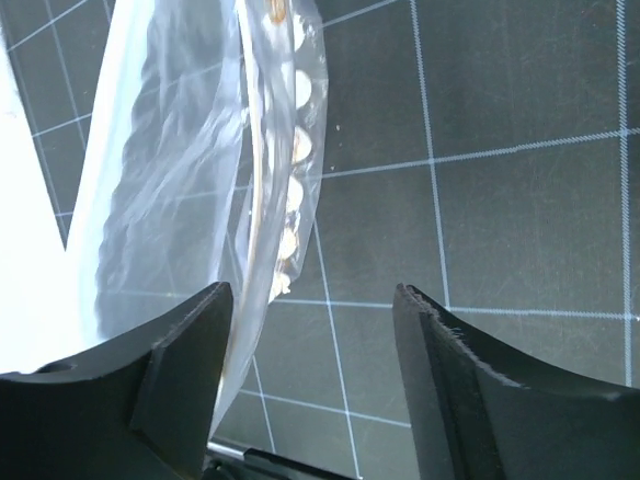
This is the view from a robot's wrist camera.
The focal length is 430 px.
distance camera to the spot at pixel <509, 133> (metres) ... 0.265
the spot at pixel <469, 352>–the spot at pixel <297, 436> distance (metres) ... 0.394
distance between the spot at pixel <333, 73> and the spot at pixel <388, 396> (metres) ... 0.264
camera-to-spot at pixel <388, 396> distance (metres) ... 0.362
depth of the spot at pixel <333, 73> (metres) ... 0.317
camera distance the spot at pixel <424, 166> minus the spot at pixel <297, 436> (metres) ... -0.137
